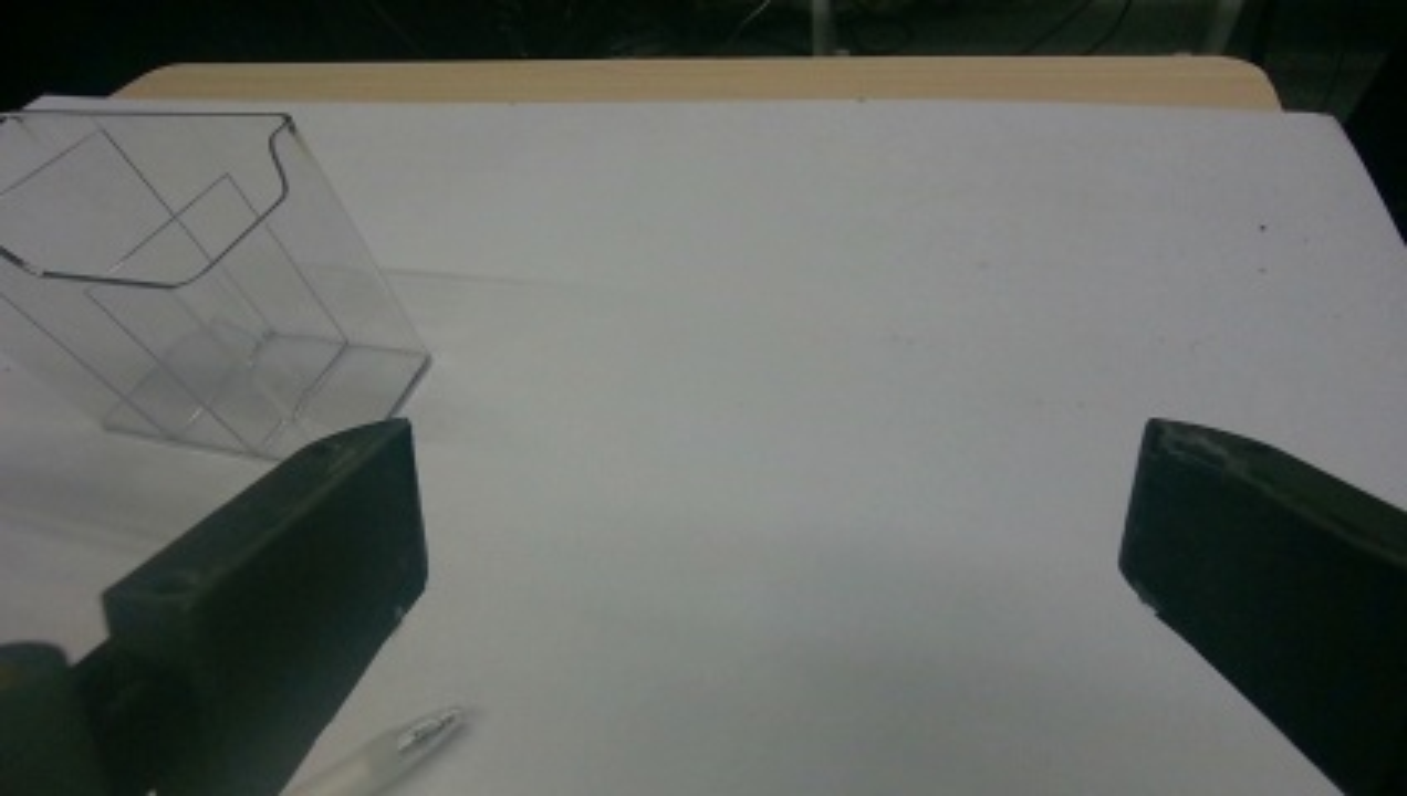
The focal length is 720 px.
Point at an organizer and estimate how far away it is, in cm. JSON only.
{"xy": [204, 313], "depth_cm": 19.2}
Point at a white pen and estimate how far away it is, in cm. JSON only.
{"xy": [379, 754], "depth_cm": 18.4}
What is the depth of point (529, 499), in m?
0.230
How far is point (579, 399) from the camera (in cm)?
25.5
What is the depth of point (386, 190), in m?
0.372
